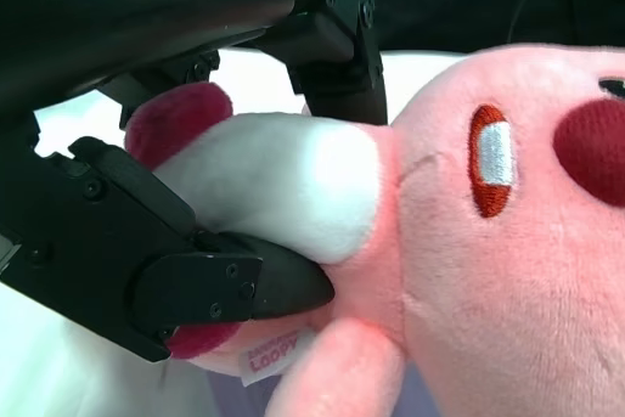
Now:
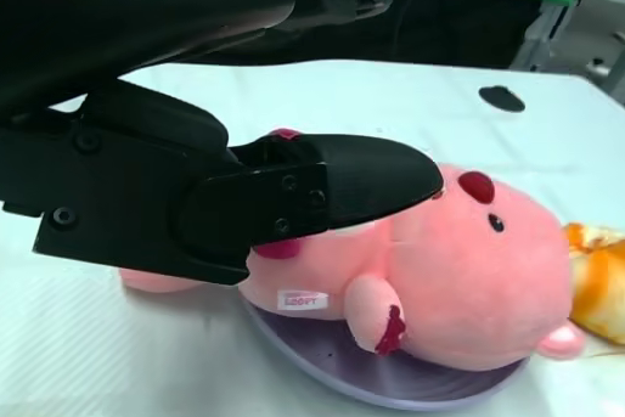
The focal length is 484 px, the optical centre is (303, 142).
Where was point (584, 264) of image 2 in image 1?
out of view
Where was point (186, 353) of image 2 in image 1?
[124, 414]
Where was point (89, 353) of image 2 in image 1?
out of view
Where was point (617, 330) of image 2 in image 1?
out of view
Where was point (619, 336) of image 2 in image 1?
out of view
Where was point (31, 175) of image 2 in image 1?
on the gripper
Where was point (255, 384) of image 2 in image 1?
out of view
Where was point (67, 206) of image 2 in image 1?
on the gripper
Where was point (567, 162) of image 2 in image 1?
out of view
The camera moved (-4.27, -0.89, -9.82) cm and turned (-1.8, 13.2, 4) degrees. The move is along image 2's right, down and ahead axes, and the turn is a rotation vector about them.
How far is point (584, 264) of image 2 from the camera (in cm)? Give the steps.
Same point in image 1: out of view, so can't triangulate
Depth ≈ 35.1 cm
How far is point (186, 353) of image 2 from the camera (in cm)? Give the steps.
Same point in image 1: (124, 414)
Lens distortion: small
Without the rotation = (124, 414) rotated by (1.8, -13.2, -4) degrees = (10, 442)
Parallax in x = 10 − 186 = -176 px
Pixels from centre = 10 − 303 = -293 px
Depth = (focal length × move right − pixels from centre × move ahead) ÷ parallax = (484 × (-4.27) − (-293) × (-9.82)) ÷ (-176) = (-2066.68 − 2877.26) ÷ (-176) = -4943.94 ÷ (-176) = 28.1 cm
